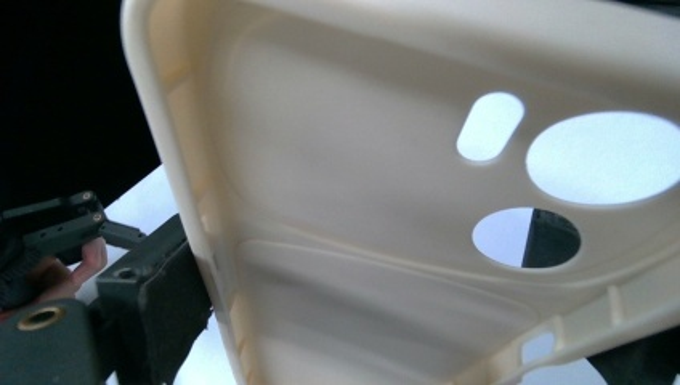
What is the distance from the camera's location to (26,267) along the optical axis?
0.24 meters

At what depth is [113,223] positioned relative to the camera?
0.27 metres

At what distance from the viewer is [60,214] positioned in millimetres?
261

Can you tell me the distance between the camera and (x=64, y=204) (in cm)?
26.4

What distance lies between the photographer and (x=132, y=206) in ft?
1.46

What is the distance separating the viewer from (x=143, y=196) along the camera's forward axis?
1.473 feet

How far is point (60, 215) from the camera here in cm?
26.1

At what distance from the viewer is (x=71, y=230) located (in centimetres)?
25.6

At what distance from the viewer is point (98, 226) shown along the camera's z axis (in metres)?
0.26

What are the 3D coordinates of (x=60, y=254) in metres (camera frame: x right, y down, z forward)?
(-0.213, 0.046, 0.264)
